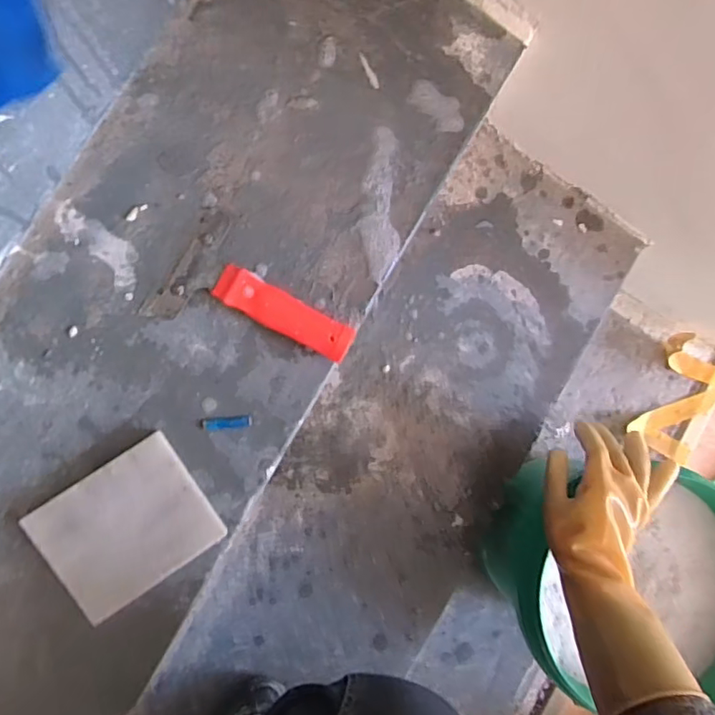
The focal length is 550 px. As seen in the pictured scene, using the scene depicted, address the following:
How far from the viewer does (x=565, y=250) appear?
681 millimetres

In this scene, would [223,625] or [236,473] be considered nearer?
[236,473]

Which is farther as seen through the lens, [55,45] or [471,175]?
[471,175]

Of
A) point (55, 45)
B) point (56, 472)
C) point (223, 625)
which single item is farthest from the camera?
point (223, 625)

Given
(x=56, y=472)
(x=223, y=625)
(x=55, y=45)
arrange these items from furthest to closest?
(x=223, y=625)
(x=56, y=472)
(x=55, y=45)

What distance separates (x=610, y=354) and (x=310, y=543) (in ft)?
1.782

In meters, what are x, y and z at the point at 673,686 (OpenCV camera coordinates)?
(0.243, 0.253, 0.422)

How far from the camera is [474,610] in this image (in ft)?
2.731

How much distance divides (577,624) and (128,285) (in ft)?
1.584

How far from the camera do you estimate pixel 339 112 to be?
0.467 meters

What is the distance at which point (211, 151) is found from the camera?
45.3cm

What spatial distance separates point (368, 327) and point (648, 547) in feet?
1.322

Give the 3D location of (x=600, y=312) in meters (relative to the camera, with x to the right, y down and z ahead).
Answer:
(0.301, -0.056, 0.680)

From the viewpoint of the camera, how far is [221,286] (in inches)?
17.21

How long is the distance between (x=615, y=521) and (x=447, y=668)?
0.430m

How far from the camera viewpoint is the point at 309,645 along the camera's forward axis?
629 millimetres

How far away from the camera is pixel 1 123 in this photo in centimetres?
34.6

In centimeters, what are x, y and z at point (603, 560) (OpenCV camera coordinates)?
(22.5, 18.6, 50.1)

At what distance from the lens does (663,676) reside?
429 millimetres

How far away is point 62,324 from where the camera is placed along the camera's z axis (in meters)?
0.435

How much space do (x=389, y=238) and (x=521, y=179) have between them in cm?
28.8

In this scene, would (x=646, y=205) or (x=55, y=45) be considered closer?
(x=55, y=45)

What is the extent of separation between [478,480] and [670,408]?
407mm
